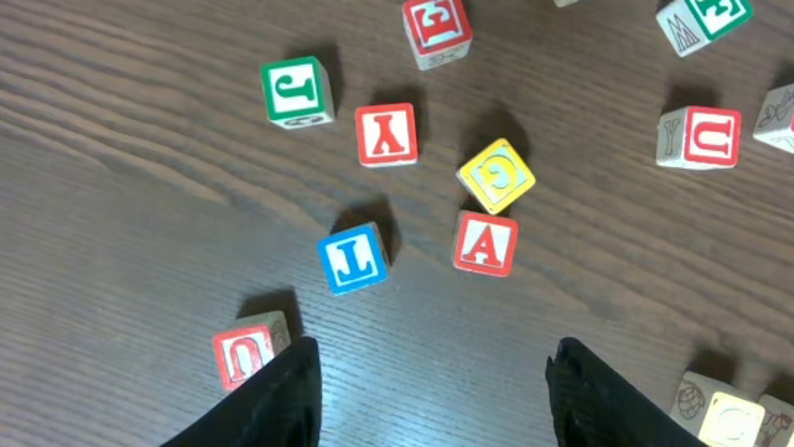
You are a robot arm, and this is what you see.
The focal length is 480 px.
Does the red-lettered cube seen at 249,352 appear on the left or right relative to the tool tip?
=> Left
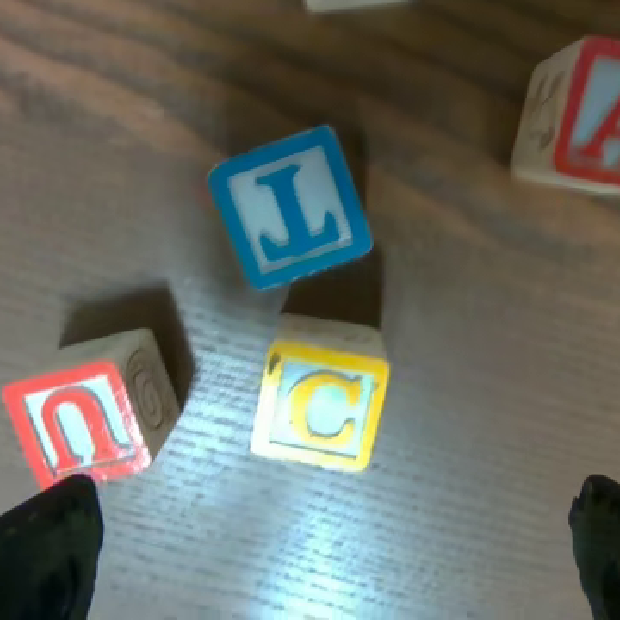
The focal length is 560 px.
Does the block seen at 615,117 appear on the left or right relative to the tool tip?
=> Right
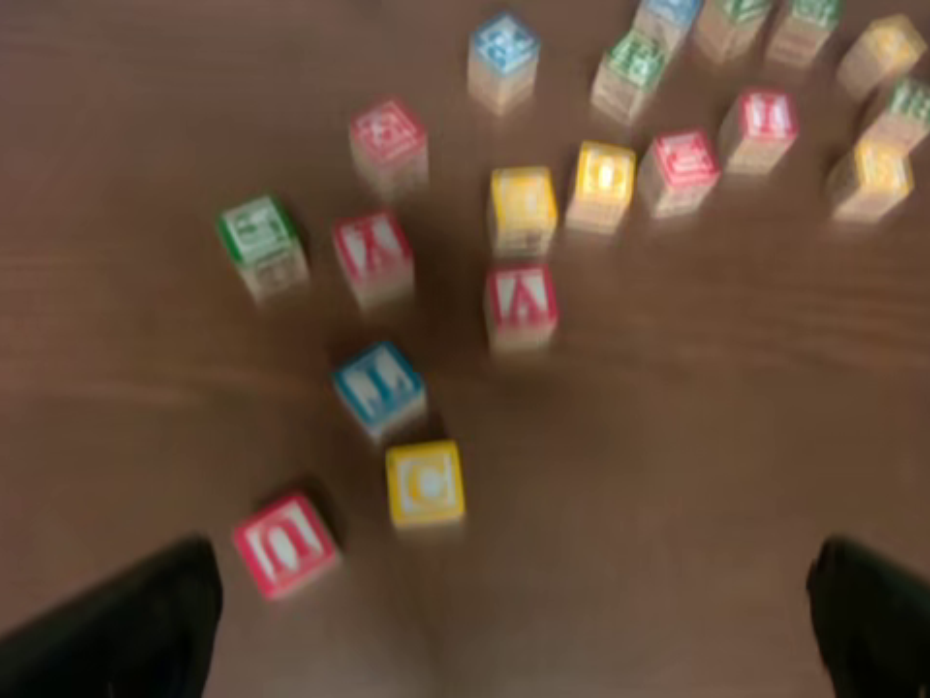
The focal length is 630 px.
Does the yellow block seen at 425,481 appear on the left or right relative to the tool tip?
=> Left
